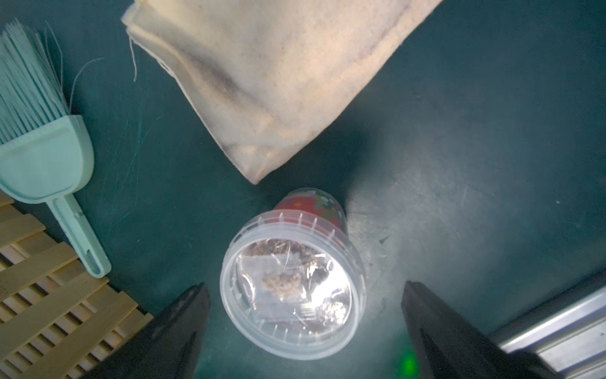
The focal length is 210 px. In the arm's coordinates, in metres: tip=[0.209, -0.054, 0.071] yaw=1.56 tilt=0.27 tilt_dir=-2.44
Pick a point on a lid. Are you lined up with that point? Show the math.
Lid: pixel (293, 291)
Where the gripper would land: (306, 289)
Error right in the image ≈ -0.006 m
Error up in the image ≈ -0.002 m
Image right, in the arm's axes = (cos(yaw), sin(yaw)) = (cos(1.56), sin(1.56)) = (0.011, 1.000)
Image up, in the arm's axes = (-sin(yaw), cos(yaw)) = (-1.000, 0.011)
Move = error right * image right + error up * image up = -0.006 * (0.011, 1.000) + (-0.002) * (-1.000, 0.011) = (0.002, -0.006) m
New position = tip + move = (0.209, -0.054) + (0.002, -0.006) = (0.211, -0.060) m
Distance to move = sqrt(0.002^2 + (-0.006)^2) = 0.006 m
Lined up (within 0.02 m)? 0.006 < 0.02, so yes
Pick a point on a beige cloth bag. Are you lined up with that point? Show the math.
Beige cloth bag: pixel (270, 66)
Where the gripper would land: (306, 289)
Error right in the image ≈ -0.031 m
Error up in the image ≈ 0.101 m
Image right, in the arm's axes = (cos(yaw), sin(yaw)) = (cos(1.56), sin(1.56)) = (0.011, 1.000)
Image up, in the arm's axes = (-sin(yaw), cos(yaw)) = (-1.000, 0.011)
Move = error right * image right + error up * image up = -0.031 * (0.011, 1.000) + 0.101 * (-1.000, 0.011) = (-0.101, -0.030) m
New position = tip + move = (0.209, -0.054) + (-0.101, -0.030) = (0.108, -0.084) m
Distance to move = sqrt((-0.101)^2 + (-0.030)^2) = 0.105 m
Lined up (within 0.02 m)? 0.105 >= 0.02, so no
